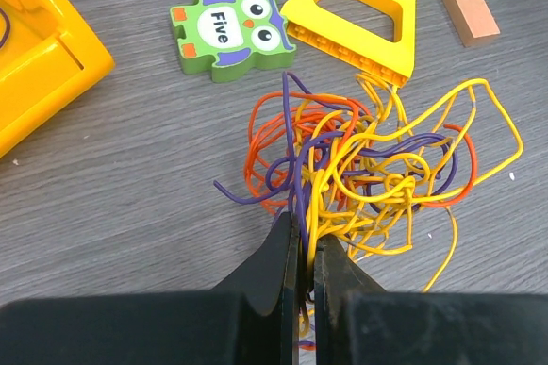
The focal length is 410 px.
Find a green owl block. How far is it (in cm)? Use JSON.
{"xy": [229, 28], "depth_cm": 24.6}
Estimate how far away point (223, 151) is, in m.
0.242
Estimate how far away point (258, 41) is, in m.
0.248
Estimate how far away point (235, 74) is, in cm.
25.2
